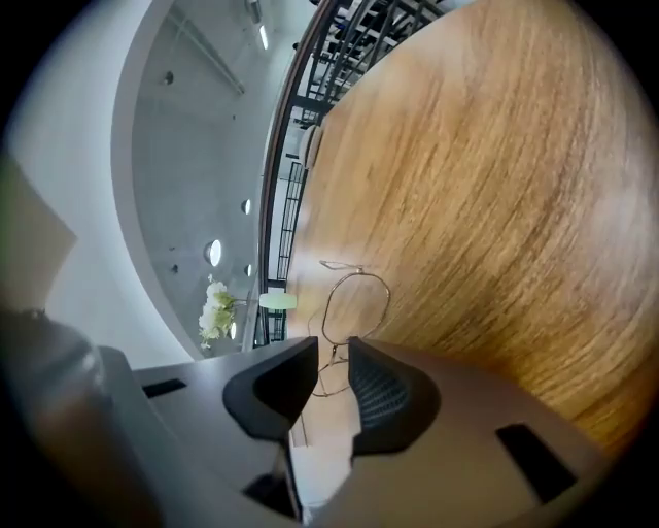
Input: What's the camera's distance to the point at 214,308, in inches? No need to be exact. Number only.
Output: 14
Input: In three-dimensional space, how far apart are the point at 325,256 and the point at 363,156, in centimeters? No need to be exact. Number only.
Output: 16
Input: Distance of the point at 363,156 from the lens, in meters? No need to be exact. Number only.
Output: 0.16
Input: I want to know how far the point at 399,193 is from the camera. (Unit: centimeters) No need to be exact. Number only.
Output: 10
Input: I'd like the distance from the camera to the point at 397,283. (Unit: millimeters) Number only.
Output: 100
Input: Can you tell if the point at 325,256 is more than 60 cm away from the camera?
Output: No
